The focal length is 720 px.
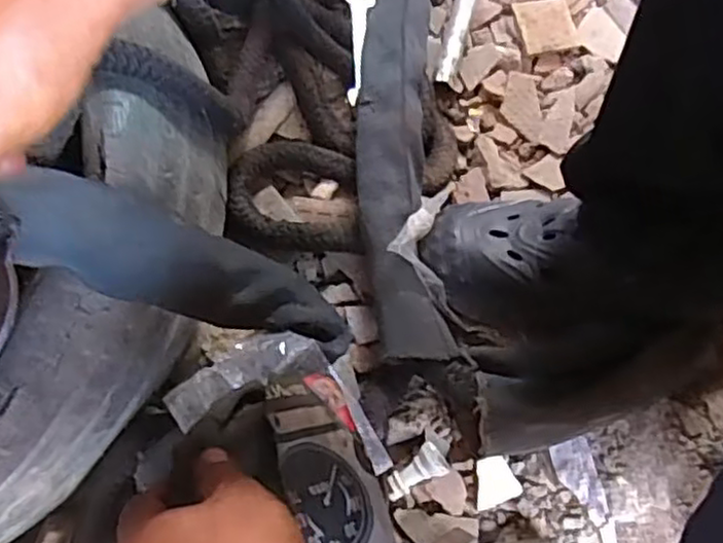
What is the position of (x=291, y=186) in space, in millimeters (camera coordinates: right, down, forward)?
(-63, -77, 649)

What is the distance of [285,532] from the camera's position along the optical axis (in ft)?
0.90

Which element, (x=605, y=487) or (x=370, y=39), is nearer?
(x=605, y=487)

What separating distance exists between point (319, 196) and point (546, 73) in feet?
0.92

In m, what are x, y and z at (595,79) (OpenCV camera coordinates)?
(0.231, -0.189, 0.714)

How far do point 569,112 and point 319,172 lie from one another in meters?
0.26

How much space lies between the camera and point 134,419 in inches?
19.61

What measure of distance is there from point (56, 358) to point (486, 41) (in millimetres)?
524

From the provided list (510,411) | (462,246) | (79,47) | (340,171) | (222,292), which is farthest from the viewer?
(340,171)

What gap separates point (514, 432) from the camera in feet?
1.69

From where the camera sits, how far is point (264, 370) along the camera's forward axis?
17.87 inches

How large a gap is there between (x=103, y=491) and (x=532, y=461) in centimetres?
31.1

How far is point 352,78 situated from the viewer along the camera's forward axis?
0.70 metres

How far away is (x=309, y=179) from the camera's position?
0.65 metres

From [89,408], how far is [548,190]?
43.6cm

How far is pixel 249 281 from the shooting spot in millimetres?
470

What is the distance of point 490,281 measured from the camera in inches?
21.95

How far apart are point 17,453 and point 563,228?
1.304ft

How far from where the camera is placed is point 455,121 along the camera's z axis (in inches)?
27.15

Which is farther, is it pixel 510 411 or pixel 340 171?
pixel 340 171

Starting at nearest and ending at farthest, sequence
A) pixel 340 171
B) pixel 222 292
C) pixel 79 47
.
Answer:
pixel 79 47, pixel 222 292, pixel 340 171

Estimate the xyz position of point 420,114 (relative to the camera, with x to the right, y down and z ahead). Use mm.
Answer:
(51, -137, 628)
